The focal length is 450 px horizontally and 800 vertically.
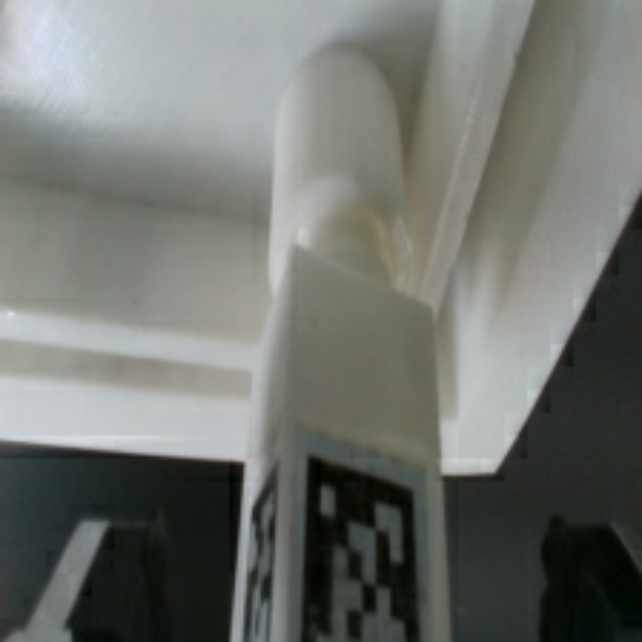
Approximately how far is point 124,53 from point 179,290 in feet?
0.118

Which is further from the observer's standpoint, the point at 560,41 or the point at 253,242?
the point at 253,242

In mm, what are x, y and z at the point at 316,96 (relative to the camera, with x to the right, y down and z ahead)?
(-2, -28, 102)

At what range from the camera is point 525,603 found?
27.9 cm

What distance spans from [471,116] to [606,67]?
0.92 inches

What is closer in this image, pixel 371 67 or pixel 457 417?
pixel 371 67

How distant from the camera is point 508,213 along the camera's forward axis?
104mm

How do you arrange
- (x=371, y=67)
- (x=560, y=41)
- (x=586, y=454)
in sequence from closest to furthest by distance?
(x=560, y=41) < (x=371, y=67) < (x=586, y=454)

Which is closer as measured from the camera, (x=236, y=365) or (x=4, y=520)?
(x=236, y=365)

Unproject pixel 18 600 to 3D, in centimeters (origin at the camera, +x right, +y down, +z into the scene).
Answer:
(-18.2, 9.5, 26.8)

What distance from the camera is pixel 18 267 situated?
119mm

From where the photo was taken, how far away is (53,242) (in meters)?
0.122

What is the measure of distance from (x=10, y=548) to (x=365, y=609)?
243 mm

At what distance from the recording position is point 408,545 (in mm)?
75

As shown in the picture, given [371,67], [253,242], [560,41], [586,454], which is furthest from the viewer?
[586,454]

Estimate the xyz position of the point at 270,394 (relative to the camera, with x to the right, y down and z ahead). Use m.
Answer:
(-0.009, 0.007, 0.072)

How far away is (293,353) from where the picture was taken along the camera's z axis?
75 millimetres

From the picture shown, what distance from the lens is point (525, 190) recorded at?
9.8cm

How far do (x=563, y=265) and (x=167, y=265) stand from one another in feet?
0.329

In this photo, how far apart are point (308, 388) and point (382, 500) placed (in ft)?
0.053

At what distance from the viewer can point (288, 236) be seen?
3.77 inches

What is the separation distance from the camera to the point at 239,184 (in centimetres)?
12.6

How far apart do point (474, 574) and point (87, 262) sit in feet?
0.723
